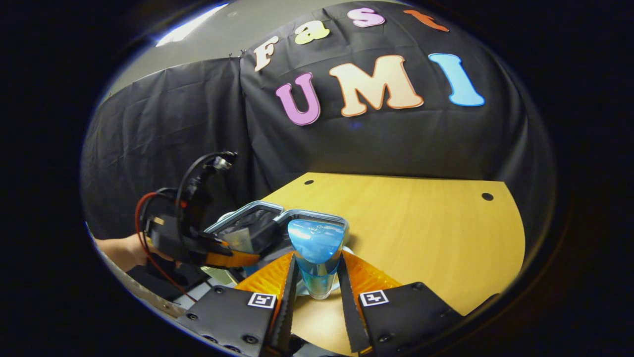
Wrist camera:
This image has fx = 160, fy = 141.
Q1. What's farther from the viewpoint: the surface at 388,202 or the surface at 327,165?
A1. the surface at 327,165

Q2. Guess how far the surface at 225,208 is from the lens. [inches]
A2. ~37.4 in

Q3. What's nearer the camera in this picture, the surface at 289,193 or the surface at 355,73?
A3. the surface at 355,73

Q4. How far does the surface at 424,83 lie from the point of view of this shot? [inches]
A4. ~16.9 in

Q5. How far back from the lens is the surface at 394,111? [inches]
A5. ~22.4 in

